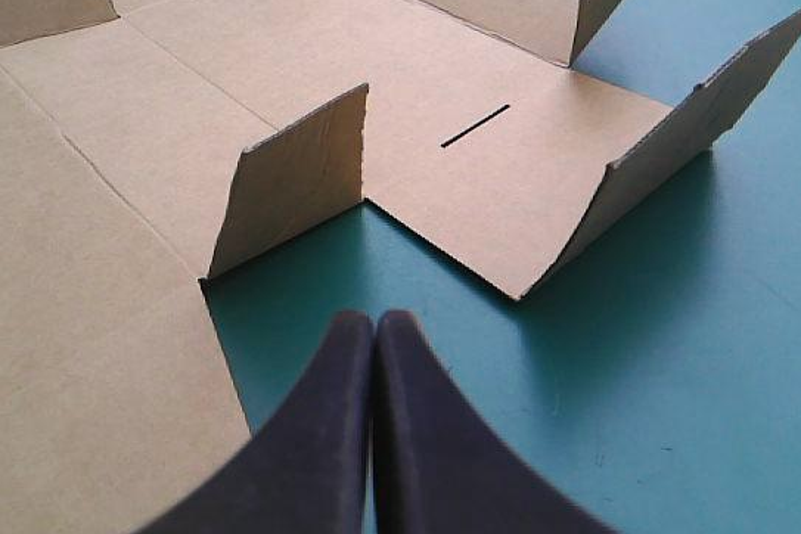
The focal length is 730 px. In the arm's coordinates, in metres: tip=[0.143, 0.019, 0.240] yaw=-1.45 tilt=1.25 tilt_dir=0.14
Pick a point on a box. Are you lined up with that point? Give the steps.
Box: pixel (412, 74)
Going straight down, the gripper lands: below the picture
Offset right in the picture ≈ 0.022 m
Offset up in the picture ≈ 0.345 m
Picture right, in the arm's axes = (cos(yaw), sin(yaw)) = (cos(-1.45), sin(-1.45)) = (0.121, -0.993)
Picture up, in the arm's axes = (-sin(yaw), cos(yaw)) = (0.993, 0.121)
Move = offset right · picture right + offset up · picture up = 0.022 · (0.121, -0.993) + 0.345 · (0.993, 0.121) = (0.345, 0.020) m
Goal = tip + move = (0.143, 0.019) + (0.345, 0.020) = (0.488, 0.039) m
Length of the move = √(0.345² + 0.020²) = 0.346 m
Lined up (within 0.02 m)? 0.346 ≥ 0.02, so no
